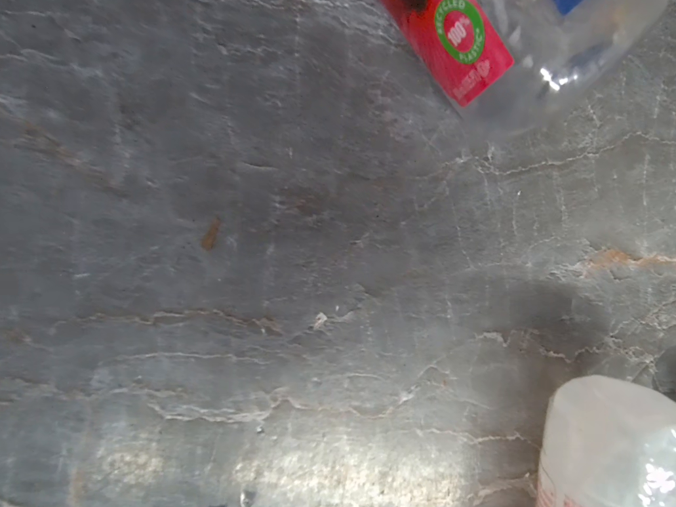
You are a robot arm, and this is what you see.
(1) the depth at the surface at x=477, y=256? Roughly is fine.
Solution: I'd estimate 174 millimeters.
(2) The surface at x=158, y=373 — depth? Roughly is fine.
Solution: About 163 millimeters from the camera.
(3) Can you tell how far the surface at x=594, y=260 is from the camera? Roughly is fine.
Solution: 180 millimeters, roughly.
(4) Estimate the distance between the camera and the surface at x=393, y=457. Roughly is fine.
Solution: The camera is 171 millimeters from the surface at x=393, y=457.
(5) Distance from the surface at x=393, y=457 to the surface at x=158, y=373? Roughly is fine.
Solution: They're about 88 millimeters apart.
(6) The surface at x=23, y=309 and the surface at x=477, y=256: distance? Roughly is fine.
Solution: ~150 millimeters
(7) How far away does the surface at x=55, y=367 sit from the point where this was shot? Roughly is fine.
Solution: I'd estimate 160 millimeters.
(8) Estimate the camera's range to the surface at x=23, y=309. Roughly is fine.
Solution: Close to 159 millimeters.
